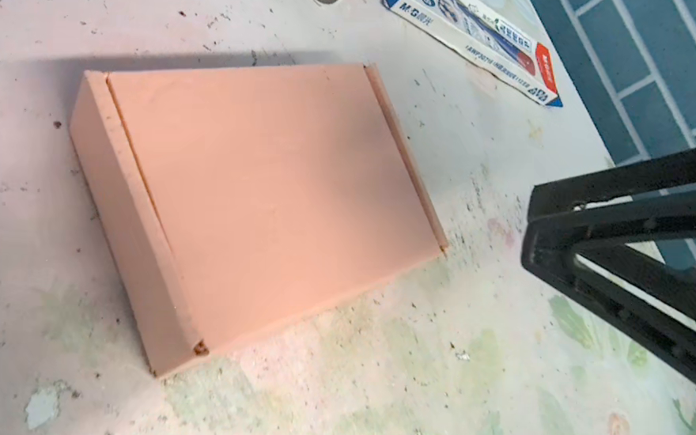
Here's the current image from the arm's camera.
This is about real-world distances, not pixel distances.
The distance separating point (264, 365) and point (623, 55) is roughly 52.7 centimeters.
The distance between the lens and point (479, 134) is 42.1 centimeters.
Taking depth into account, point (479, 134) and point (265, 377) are 26.1 centimeters apart.
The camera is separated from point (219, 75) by 22.3 centimeters.
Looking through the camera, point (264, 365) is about 23.7 centimeters away.
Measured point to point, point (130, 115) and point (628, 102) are 56.1 centimeters apart.
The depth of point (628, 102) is 60.5 centimeters.
